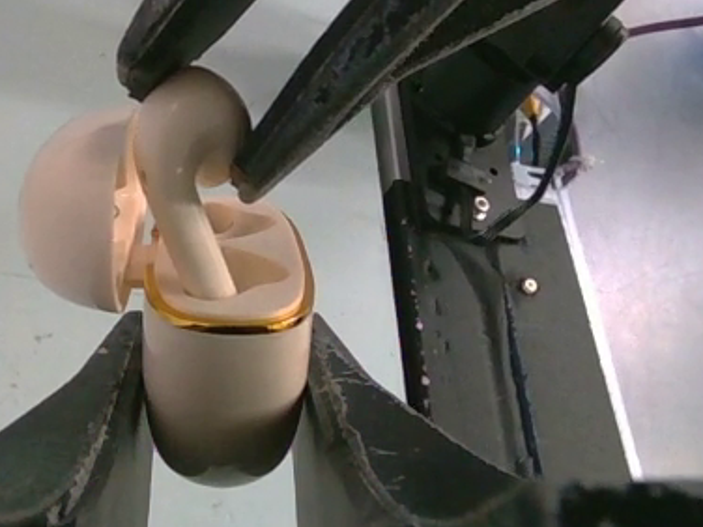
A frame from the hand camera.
Distance of point (x=421, y=391) from the lens? A rough figure will do.
0.42 meters

Give the depth of point (x=309, y=477) relative to the camera. A rough figure will do.
0.11 meters

Estimate depth: point (x=229, y=456). A rough figure will do.
0.10 meters

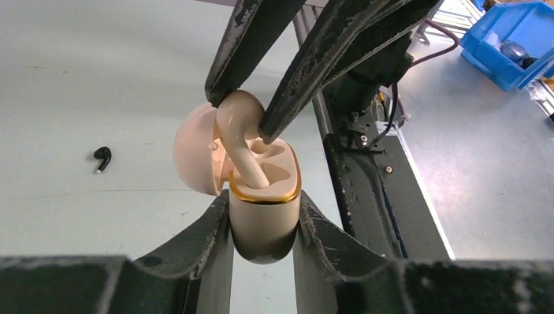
Distance of point (x=345, y=82) from the lens? A rough figure will do.
0.50 meters

Give the depth of point (x=277, y=312) relative to the camera. A rough figure will do.
0.33 meters

Estimate depth: point (x=66, y=241). A rough figure will do.
0.32 meters

